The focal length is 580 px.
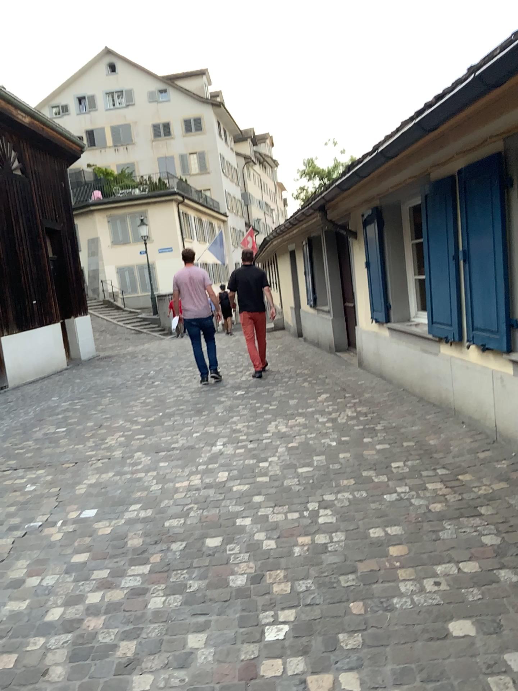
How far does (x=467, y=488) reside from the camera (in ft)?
10.8

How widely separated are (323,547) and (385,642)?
0.73m

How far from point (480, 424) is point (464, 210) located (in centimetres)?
156

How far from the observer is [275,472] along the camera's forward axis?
12.9 feet

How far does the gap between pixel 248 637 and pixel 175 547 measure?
874 millimetres

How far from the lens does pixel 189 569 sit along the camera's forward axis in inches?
110

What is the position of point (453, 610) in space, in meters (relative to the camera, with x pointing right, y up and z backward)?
(0.76, -1.04, -2.25)

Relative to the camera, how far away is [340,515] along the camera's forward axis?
10.4 feet

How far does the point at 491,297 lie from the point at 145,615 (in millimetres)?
2875

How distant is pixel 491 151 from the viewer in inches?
138

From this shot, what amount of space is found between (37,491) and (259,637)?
2.45 metres

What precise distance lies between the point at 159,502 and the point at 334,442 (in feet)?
4.80

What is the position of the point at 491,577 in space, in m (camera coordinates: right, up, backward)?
(0.98, -0.99, -2.44)

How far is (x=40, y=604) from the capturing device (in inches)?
104

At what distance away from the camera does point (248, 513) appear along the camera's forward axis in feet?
11.0

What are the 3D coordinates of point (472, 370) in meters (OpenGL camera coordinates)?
(1.62, -0.20, -4.40)

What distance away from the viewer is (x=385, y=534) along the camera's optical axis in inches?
114

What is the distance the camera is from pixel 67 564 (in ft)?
9.77
